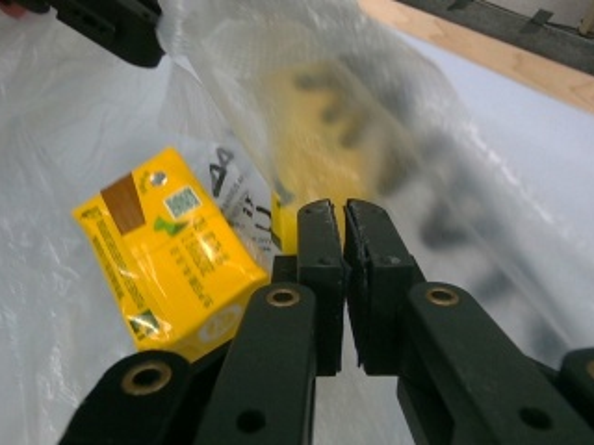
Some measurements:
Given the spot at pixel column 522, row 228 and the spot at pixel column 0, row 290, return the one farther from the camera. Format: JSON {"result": "spot at pixel column 0, row 290"}
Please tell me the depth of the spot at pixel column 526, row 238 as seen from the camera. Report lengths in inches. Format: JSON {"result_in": 8.4}
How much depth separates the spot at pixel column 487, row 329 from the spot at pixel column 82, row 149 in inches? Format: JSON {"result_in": 9.5}
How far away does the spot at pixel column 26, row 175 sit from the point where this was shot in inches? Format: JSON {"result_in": 11.8}
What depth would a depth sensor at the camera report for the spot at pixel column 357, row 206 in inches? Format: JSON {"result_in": 4.2}
